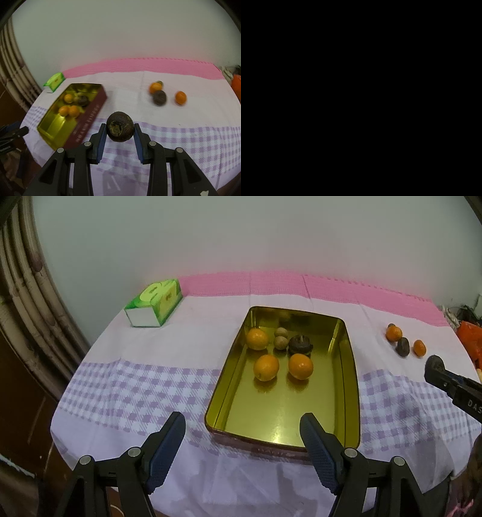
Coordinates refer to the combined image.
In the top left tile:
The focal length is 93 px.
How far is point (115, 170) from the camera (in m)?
0.146
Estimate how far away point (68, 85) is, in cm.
33.7
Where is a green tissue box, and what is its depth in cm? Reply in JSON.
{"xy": [56, 81], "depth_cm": 46.0}
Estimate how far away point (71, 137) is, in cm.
17.8
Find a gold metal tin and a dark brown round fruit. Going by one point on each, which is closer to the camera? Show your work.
Gold metal tin: pixel (49, 129), depth ≈ 25.9 cm
Dark brown round fruit: pixel (120, 126), depth ≈ 10.6 cm
Comparison: 10.6 < 25.9
Closer to the camera: dark brown round fruit
